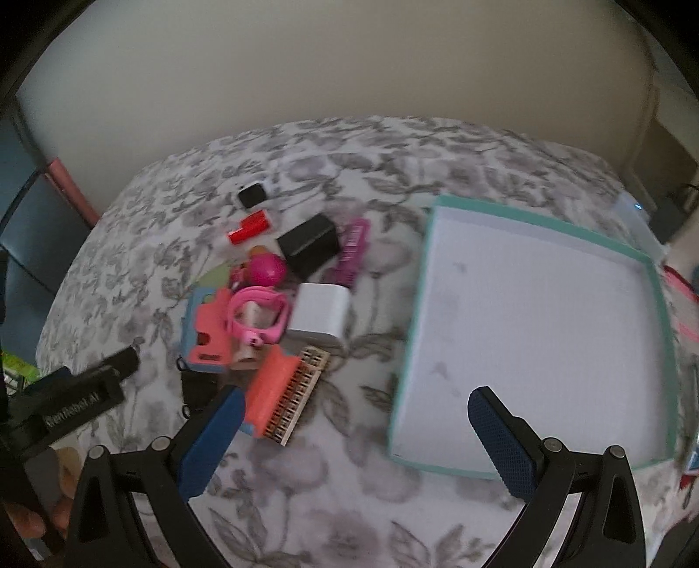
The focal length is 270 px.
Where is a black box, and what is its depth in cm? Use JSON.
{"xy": [309, 243], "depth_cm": 22.5}
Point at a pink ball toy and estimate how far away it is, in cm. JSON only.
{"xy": [265, 269], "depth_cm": 22.6}
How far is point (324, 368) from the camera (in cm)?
20.9
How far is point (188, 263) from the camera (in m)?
0.298
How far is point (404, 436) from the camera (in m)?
0.174
